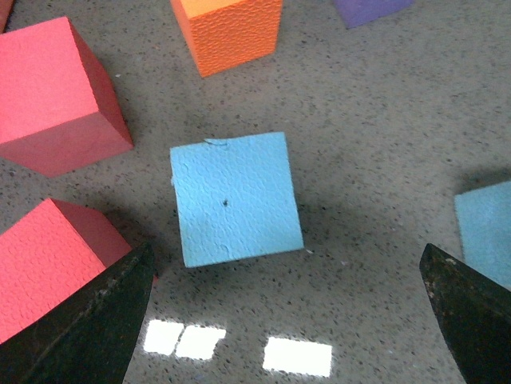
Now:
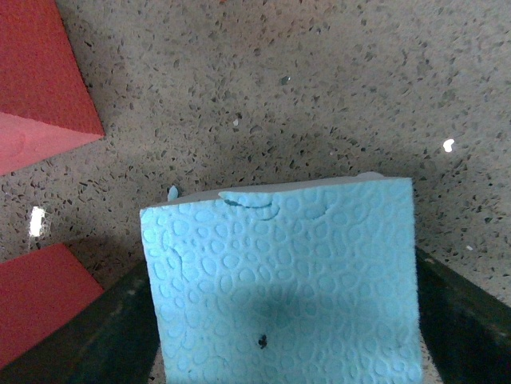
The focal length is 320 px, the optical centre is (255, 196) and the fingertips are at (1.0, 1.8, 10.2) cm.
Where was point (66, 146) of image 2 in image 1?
[111, 152]
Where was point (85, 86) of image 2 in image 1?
[123, 120]
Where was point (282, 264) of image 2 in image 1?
[232, 168]
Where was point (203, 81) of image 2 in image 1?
[192, 117]
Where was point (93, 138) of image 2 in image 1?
[127, 147]
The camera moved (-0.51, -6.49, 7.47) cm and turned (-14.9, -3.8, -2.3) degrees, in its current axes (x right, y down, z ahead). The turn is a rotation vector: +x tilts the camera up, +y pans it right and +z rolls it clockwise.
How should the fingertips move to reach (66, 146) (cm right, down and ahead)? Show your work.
In image 1: (111, 152)
Lens distortion: small
Without the rotation = (111, 152) rotated by (14.9, 3.8, 2.3) degrees = (130, 59)
Disparity in y = 59 - 146 = -87 px
Pixels from centre = 59 - 196 = -137 px
Depth = (focal length · move down - pixels from centre · move ahead) / disparity = (320 · (-6.49) - (-137) · 7.47) / (-87) = (-2076.8 - (-1023.39)) / (-87) = -1053.41 / (-87) = 12.1 cm
Right of the camera = (x - centre x) · depth / focal length = (66 - 255) · 12.1 / 320 = -7.1 cm
Down from the camera = (y - centre y) · depth / focal length = (146 - 196) · 12.1 / 320 = -1.9 cm
Offset = (right, down, depth) - fingertips = (-7.1, -1.9, 12.1) - (1.0, 1.8, 10.2) = (-8.1, -3.7, 1.9) cm
Between the fingers? no
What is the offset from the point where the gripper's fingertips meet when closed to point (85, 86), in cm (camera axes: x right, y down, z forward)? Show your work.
In image 1: (123, 120)
Lens distortion: small
Without the rotation = (123, 120) rotated by (14.9, 3.8, 2.3) degrees = (140, 22)
Disparity in y = 22 - 86 = -64 px
Pixels from centre = 22 - 196 = -174 px
Depth = (focal length · move down - pixels from centre · move ahead) / disparity = (320 · (-6.49) - (-174) · 7.47) / (-64) = (-2076.8 - (-1299.78)) / (-64) = -777.02 / (-64) = 12.1 cm
Right of the camera ≈ -6.5 cm
Down from the camera ≈ -4.3 cm
Offset = (right, down, depth) - fingertips = (-6.5, -4.3, 12.1) - (1.0, 1.8, 10.2) = (-7.5, -6.1, 1.9) cm
Between the fingers? no
